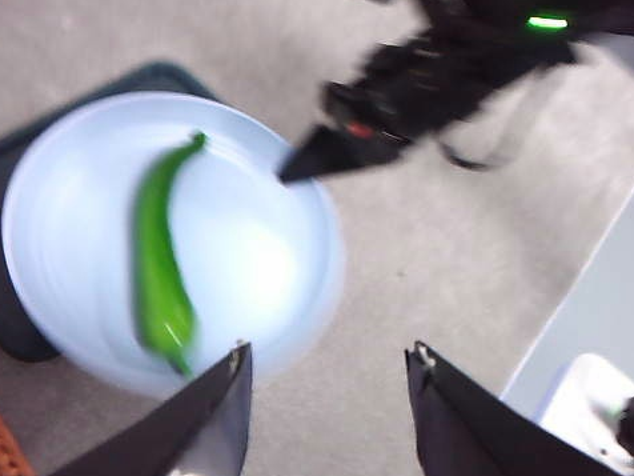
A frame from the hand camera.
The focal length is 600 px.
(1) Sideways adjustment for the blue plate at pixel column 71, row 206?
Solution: Left: 0.145 m
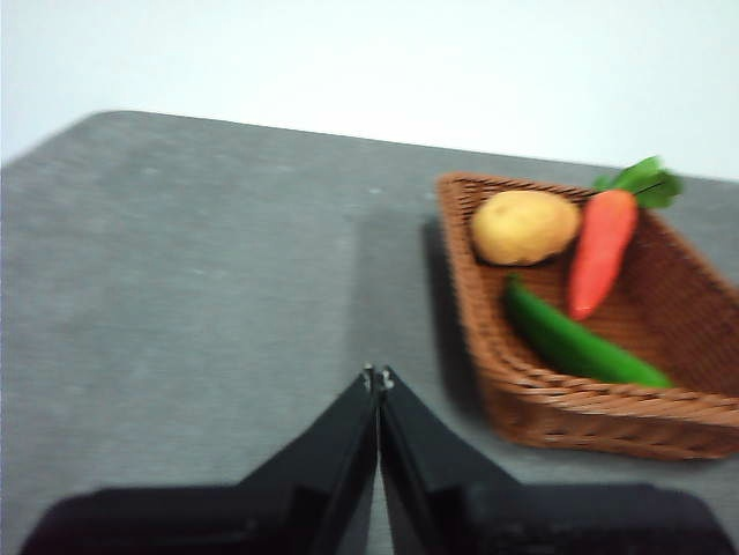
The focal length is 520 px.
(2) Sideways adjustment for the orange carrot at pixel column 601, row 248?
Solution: Right: 0.174 m
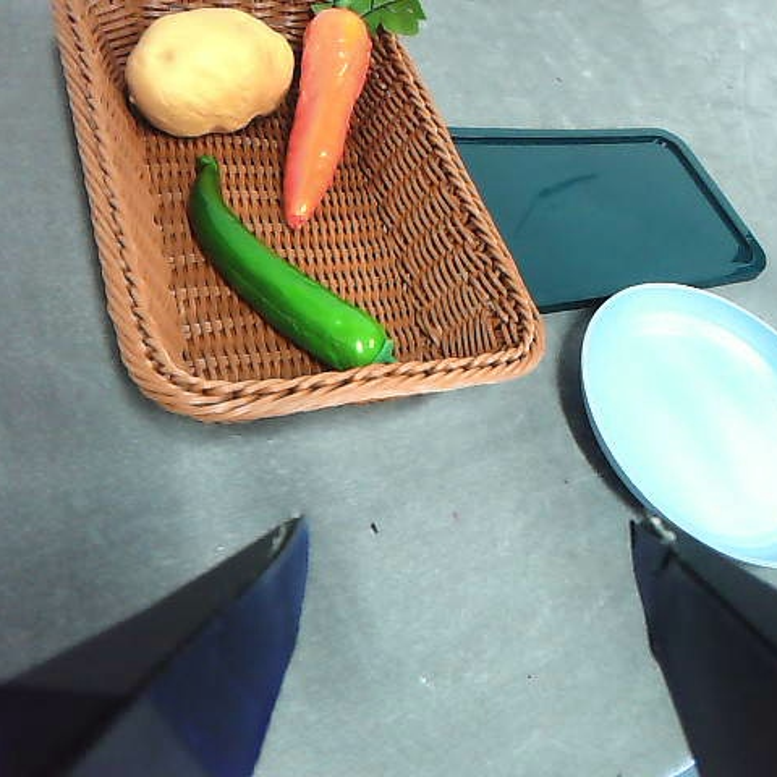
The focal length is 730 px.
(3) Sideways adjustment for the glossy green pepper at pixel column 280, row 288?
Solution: Left: 0.091 m
